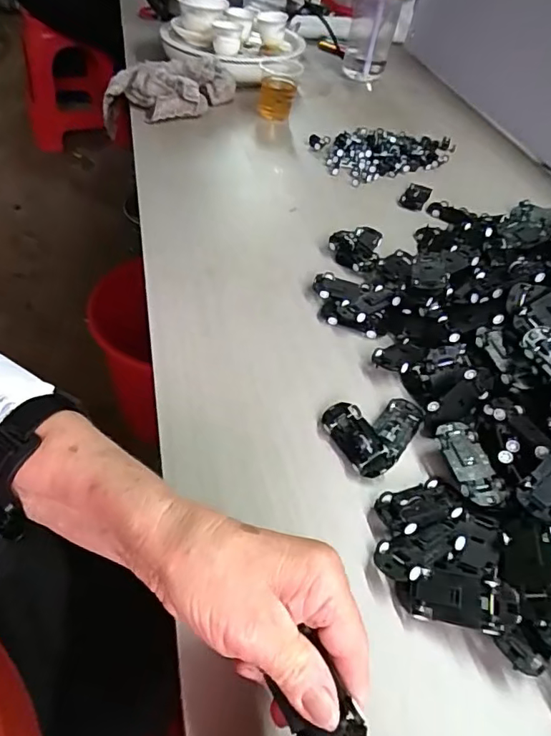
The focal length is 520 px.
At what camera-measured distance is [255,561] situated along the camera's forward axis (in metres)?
0.234

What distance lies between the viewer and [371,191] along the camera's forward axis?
2.223 feet

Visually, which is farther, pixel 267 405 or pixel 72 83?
pixel 72 83

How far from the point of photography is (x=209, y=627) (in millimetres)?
227

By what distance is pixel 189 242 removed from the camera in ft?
1.829

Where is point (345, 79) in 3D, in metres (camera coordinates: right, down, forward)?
(0.128, -0.529, 0.935)

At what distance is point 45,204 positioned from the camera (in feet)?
5.994

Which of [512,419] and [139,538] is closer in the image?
[139,538]

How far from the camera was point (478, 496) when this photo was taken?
14.97 inches

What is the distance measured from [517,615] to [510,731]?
0.058 metres

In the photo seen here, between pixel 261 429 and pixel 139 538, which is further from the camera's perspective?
pixel 261 429

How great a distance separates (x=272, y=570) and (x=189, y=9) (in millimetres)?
859

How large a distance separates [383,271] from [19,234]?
4.647ft

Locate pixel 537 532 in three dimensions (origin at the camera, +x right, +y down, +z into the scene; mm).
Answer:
(165, 104, 345)

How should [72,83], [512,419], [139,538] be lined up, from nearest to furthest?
[139,538], [512,419], [72,83]

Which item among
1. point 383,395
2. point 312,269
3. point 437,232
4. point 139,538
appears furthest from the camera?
point 437,232

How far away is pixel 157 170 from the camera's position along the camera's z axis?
2.086 ft

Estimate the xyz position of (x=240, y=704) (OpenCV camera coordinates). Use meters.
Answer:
(-0.020, 0.181, 0.290)

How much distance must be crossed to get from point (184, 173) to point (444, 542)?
517mm

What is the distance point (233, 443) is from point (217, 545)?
17.2cm

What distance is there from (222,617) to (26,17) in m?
2.024

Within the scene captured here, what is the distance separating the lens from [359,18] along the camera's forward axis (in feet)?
3.465

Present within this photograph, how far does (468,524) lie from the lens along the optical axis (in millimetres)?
373
